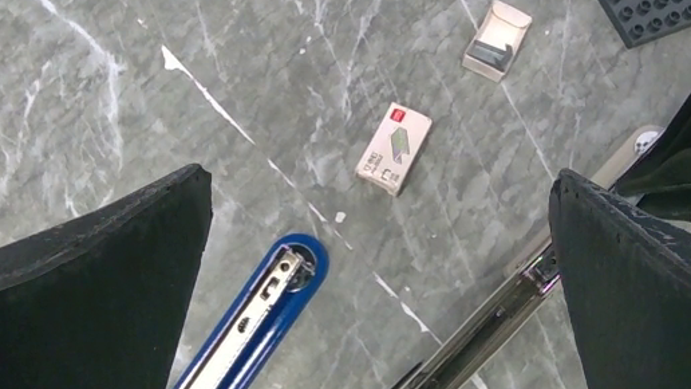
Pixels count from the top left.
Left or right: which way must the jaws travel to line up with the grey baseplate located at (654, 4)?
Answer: right
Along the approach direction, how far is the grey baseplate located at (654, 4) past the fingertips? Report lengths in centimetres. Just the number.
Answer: 25.7
